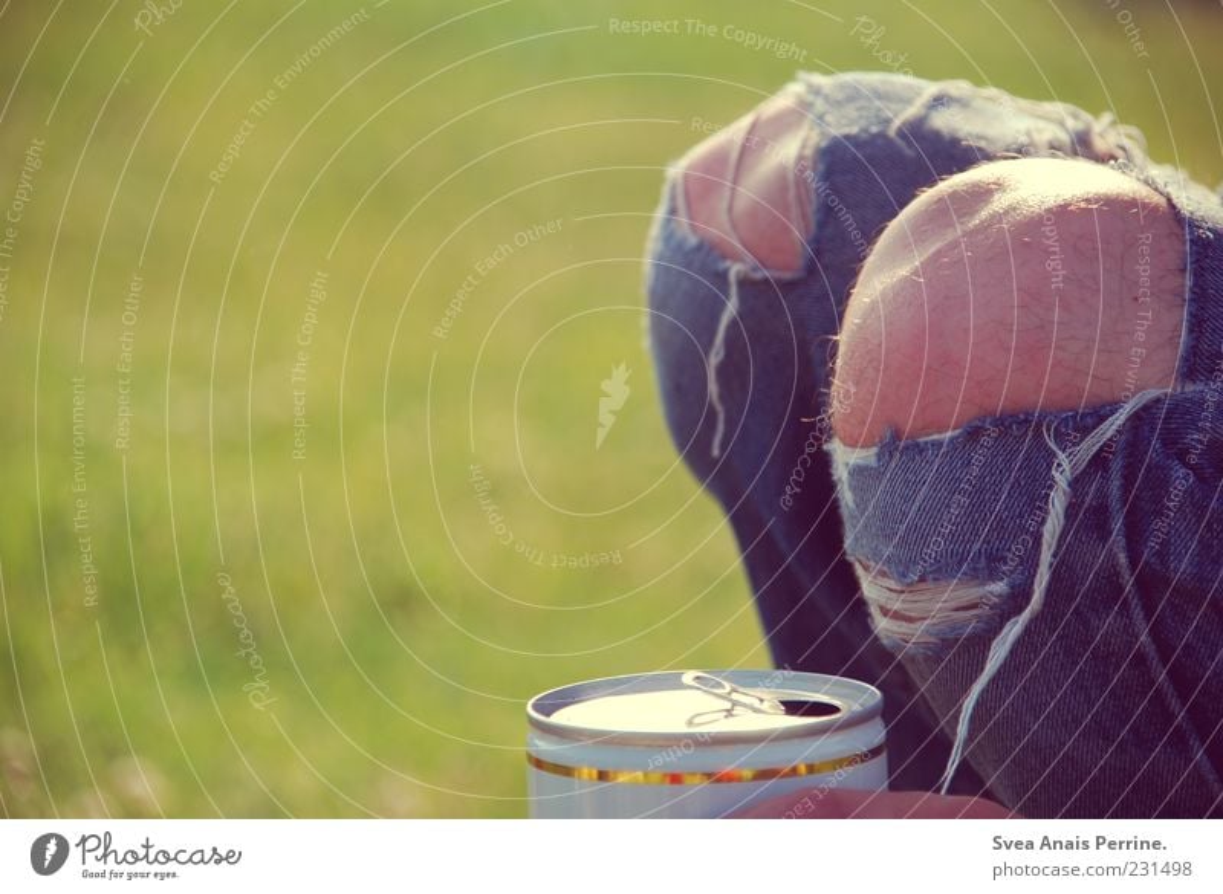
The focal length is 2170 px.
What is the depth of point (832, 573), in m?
0.53
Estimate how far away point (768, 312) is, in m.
0.52
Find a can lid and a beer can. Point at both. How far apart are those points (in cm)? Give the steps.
Can lid: at (705, 705), depth ~ 42.2 cm
Beer can: at (699, 743), depth ~ 39.3 cm
Difference in the image plane ~ 0.4 cm
Depth difference = 42.2 - 39.3 = 2.9 cm
Distance = sqrt(difference in the image plane**2 + depth difference**2) = sqrt(0.4**2 + 2.9**2) = 2.9 cm
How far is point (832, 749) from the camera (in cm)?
39.7
